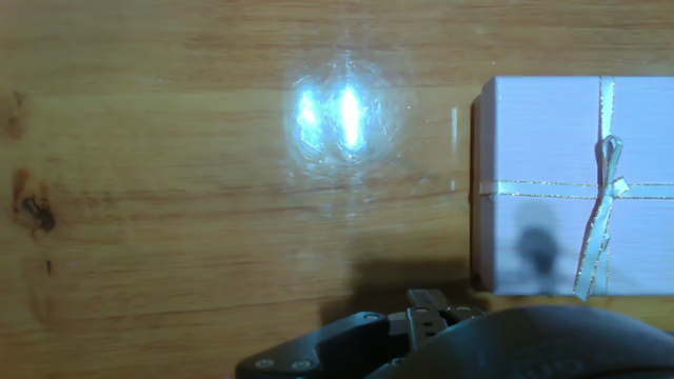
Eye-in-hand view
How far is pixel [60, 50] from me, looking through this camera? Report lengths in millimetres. approximately 406 mm
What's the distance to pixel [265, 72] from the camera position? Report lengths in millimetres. approximately 404 mm
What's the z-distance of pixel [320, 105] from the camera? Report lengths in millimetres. approximately 404 mm
